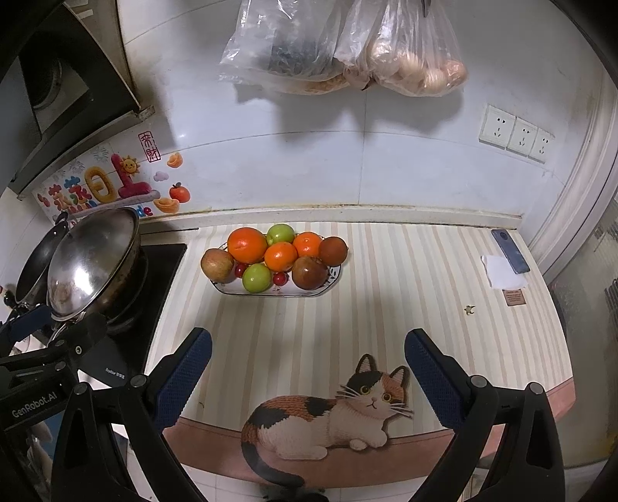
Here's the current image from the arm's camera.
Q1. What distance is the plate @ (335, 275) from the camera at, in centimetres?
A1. 45.1

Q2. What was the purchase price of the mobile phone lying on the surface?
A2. The photograph cannot show this.

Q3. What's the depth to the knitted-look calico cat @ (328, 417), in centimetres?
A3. 31.4

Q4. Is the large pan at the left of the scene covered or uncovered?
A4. It is covered with a lid.

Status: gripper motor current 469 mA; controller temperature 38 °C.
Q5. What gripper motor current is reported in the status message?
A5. 469 mA

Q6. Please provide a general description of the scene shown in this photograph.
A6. The photograph shows a kitchen area with a striped, cream-coloured surface on which a plate of assorted fruit has been placed against a white tiled wall. A stove with cookware is at the left, plastic bags hang above, and a mobile phone lies at the right. A calico cat figure appears at the front edge of the surface, and black gripper parts extend into view from below.

